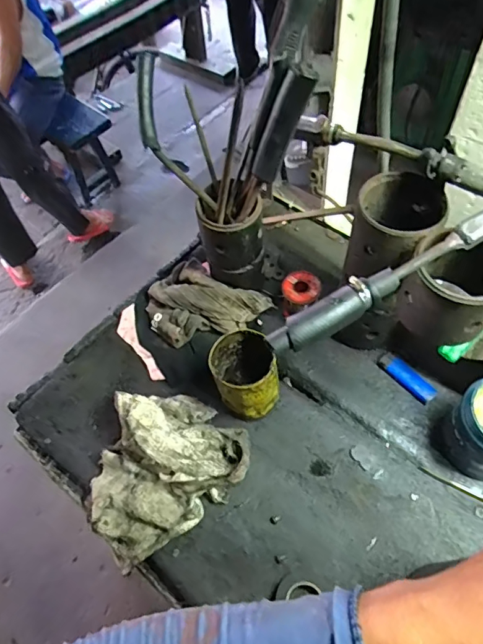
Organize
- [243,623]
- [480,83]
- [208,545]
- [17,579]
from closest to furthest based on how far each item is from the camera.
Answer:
1. [243,623]
2. [208,545]
3. [480,83]
4. [17,579]

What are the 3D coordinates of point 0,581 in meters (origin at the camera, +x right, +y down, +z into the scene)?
(-0.669, 0.720, 1.291)

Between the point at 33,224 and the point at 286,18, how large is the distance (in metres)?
2.265

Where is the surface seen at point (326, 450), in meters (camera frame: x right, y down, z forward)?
(0.106, 0.160, 0.578)

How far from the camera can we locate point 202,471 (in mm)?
525

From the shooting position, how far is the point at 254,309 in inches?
25.81

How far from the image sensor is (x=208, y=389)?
2.054 ft

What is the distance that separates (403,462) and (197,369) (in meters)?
0.286

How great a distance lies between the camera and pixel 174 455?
20.73 inches

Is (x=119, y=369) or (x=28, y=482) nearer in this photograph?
(x=119, y=369)

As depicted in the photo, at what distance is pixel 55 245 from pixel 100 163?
1.698ft

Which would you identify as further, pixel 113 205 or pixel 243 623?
pixel 113 205

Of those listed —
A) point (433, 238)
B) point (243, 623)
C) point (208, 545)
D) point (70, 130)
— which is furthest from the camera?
point (70, 130)

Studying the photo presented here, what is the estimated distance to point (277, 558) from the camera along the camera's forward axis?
520mm

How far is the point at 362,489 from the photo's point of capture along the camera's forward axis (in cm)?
54.8

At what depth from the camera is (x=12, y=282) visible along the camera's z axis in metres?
2.228

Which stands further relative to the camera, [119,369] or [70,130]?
[70,130]

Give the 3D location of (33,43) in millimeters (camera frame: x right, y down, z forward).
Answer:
(-882, -1178, 1971)

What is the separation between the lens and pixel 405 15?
172.8cm

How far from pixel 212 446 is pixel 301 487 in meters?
0.118

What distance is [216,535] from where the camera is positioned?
0.538 metres

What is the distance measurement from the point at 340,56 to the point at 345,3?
0.054 m

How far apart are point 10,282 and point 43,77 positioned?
93.3 centimetres
